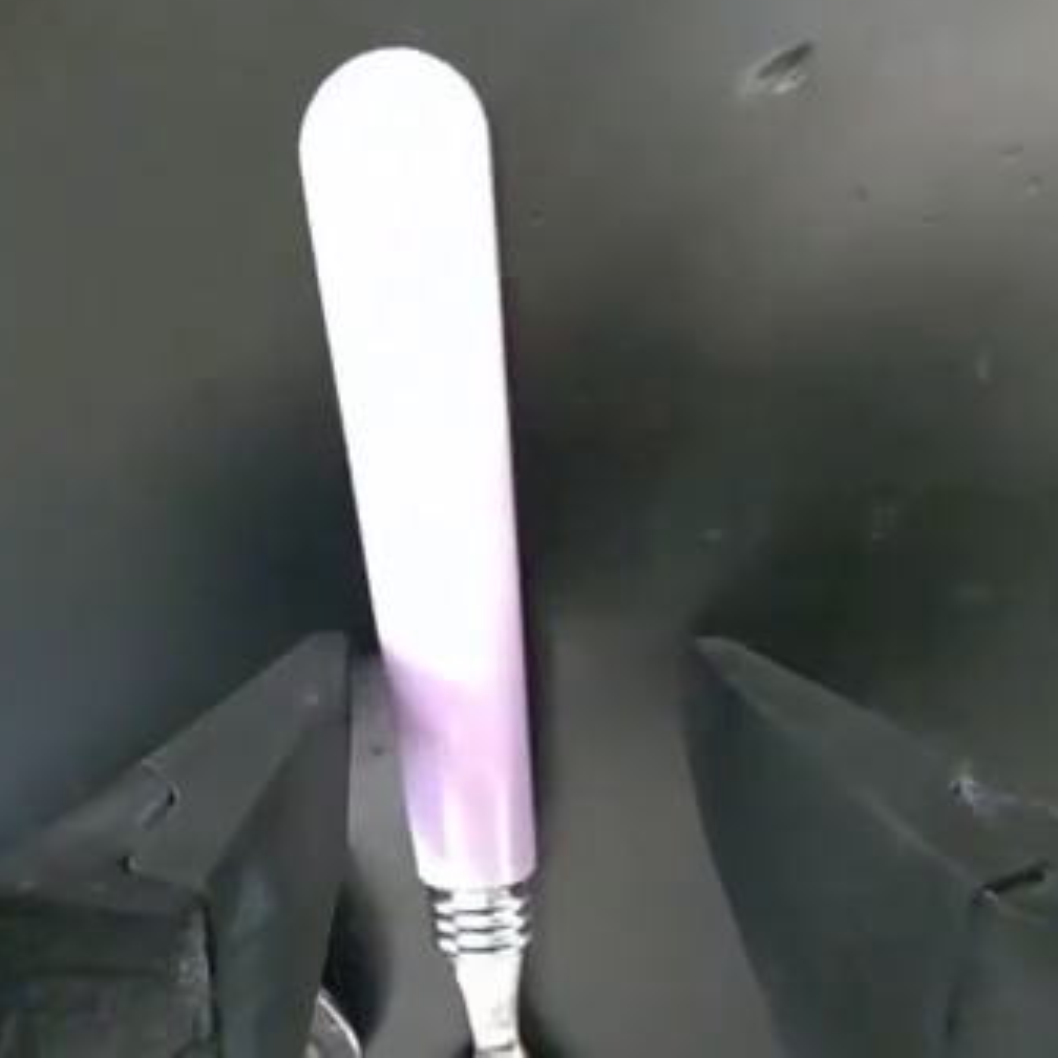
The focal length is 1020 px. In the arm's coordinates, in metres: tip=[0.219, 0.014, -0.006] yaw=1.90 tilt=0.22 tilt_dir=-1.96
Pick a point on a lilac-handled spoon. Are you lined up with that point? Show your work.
Lilac-handled spoon: at (436, 492)
Where the gripper would land: (522, 678)
Gap right in the image: about -0.007 m
Gap up in the image: about 0.022 m
Image right, in the arm's axes = (cos(yaw), sin(yaw)) = (cos(1.90), sin(1.90)) = (-0.323, 0.946)
Image up, in the arm's axes = (-sin(yaw), cos(yaw)) = (-0.946, -0.323)
Move = gap right * image right + gap up * image up = -0.007 * (-0.323, 0.946) + 0.022 * (-0.946, -0.323) = (-0.019, -0.014) m
Target = tip + move = (0.219, 0.014) + (-0.019, -0.014) = (0.200, 0.000) m
Distance to move = sqrt((-0.019)^2 + (-0.014)^2) = 0.024 m
Lined up (within 0.02 m)? 0.024 >= 0.02, so no
